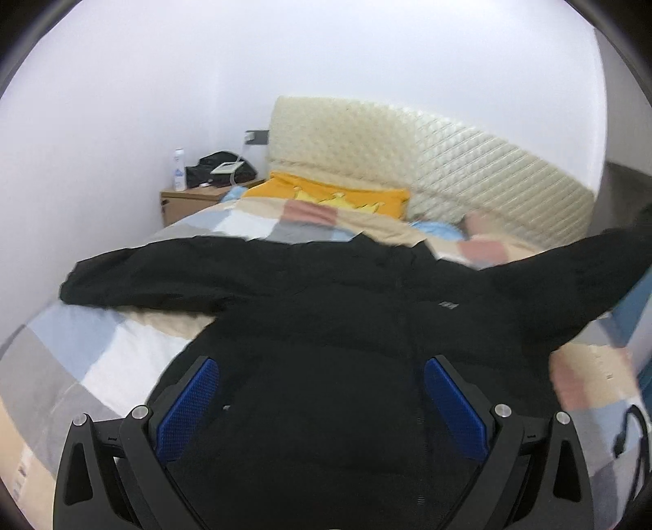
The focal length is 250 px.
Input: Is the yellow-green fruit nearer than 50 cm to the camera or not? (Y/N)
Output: I don't see a yellow-green fruit.
Input: Give a pixel on a bottle, and its distance along the optical axis in centimeters.
Output: (179, 169), 95.3 cm
Input: Which one is more distant from the lens: point (471, 422) or point (274, 181)?
Output: Point (274, 181)
